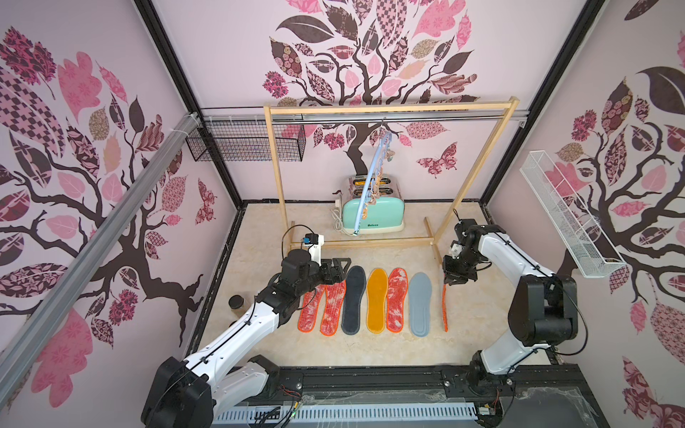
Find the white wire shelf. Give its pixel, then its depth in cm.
(589, 246), 68.2 cm
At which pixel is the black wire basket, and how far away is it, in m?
(237, 146), 1.076 m
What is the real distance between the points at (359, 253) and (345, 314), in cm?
26.7
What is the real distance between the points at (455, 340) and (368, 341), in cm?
27.9
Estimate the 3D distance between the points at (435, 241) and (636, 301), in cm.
56.1
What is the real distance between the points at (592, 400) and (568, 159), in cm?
70.5
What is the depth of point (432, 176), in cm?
119.0
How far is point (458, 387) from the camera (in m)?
0.74
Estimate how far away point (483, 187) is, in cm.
122.0
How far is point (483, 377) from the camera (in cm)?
65.6
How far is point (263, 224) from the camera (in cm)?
118.5
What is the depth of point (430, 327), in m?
0.86
